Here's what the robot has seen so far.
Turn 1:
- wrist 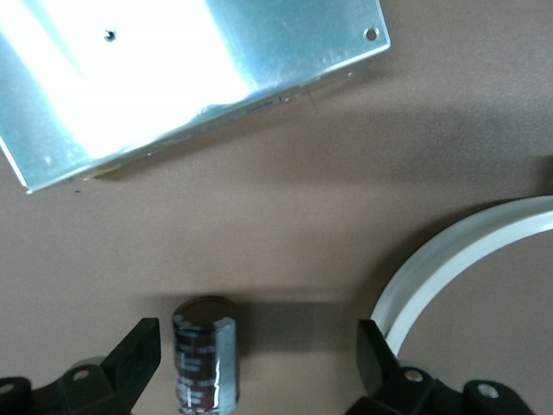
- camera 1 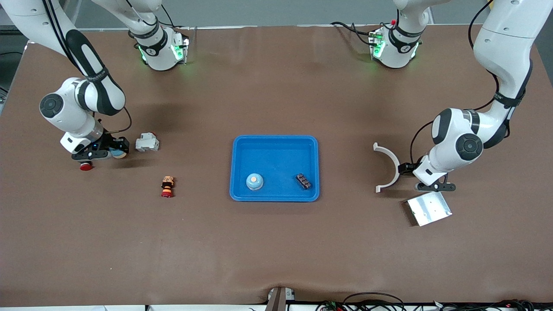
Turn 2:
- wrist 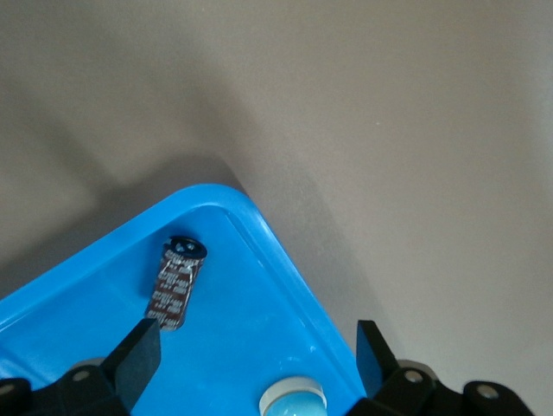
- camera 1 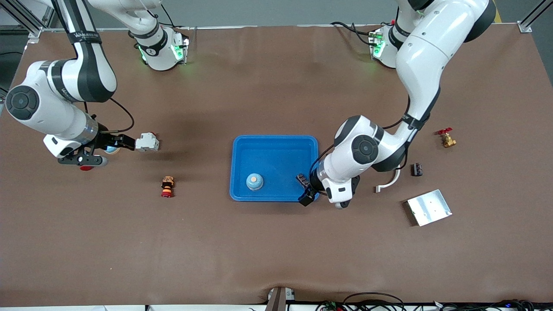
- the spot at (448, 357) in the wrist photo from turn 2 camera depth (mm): 354
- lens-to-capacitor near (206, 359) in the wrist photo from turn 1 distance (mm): 138
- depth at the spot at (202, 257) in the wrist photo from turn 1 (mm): 160
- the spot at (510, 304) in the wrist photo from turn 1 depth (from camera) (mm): 159
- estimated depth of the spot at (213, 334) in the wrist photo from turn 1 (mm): 137
